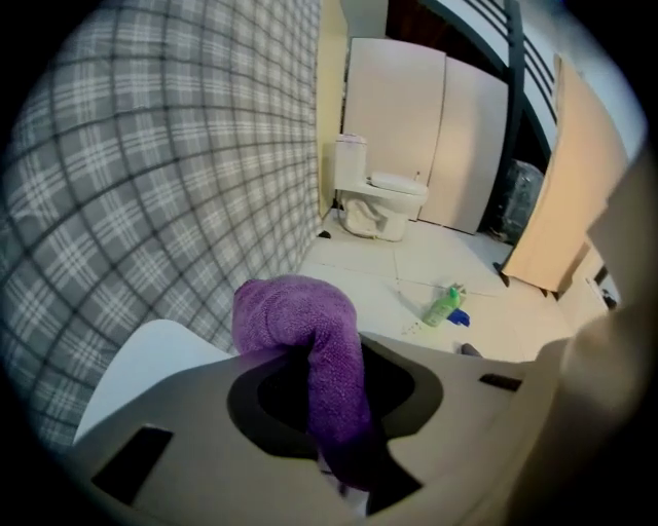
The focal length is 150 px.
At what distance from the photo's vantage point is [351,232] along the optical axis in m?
1.15

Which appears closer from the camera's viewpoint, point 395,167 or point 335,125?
point 335,125

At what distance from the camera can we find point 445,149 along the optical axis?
103.2 cm

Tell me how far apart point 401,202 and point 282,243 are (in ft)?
2.55

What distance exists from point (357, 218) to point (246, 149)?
0.95 m

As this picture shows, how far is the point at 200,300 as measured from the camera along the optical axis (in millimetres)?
236

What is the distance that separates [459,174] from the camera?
3.650 ft

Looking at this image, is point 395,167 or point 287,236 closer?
point 287,236

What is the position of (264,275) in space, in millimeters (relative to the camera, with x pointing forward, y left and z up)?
(468, 210, -47)

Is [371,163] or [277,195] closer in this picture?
[277,195]

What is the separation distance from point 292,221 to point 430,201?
4.640 feet

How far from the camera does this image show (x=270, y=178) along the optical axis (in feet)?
1.33

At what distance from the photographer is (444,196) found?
4.146 ft

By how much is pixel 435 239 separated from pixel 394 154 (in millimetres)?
849

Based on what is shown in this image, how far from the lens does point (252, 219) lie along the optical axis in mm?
365

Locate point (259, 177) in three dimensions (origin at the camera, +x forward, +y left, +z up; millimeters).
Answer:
(354, 186, 219)

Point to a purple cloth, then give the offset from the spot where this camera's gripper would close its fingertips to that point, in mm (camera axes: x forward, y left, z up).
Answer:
[308,345], offset (-28, 21, 5)

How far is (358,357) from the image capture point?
0.08 meters
